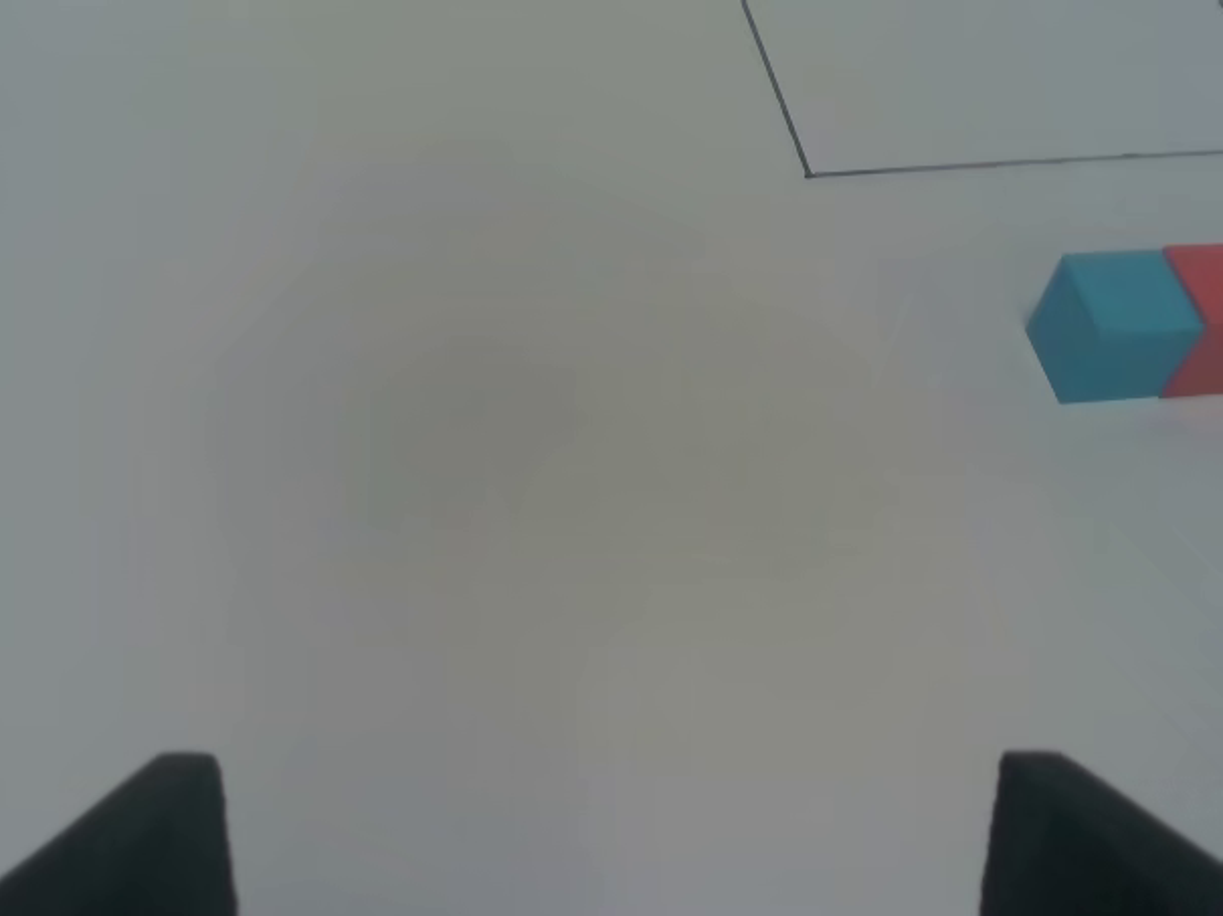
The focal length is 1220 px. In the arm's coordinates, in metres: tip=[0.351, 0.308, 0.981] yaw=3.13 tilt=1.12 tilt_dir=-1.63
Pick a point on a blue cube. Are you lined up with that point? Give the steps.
Blue cube: pixel (1116, 326)
Spot straight below the gripper: below the picture
Error right in the picture ≈ 0.201 m
Error up in the picture ≈ 0.269 m
Picture right, in the arm's axes = (cos(yaw), sin(yaw)) = (cos(3.13), sin(3.13)) = (-1.000, 0.012)
Picture up, in the arm's axes = (-sin(yaw), cos(yaw)) = (-0.012, -1.000)
Move = error right × picture right + error up × picture up = 0.201 × (-1.000, 0.012) + 0.269 × (-0.012, -1.000) = (-0.204, -0.267) m
New position = tip + move = (0.351, 0.308) + (-0.204, -0.267) = (0.147, 0.041) m
Distance to move = √((-0.204)² + (-0.267)²) = 0.336 m
Lined up (within 0.02 m)? 0.336 ≥ 0.02, so no
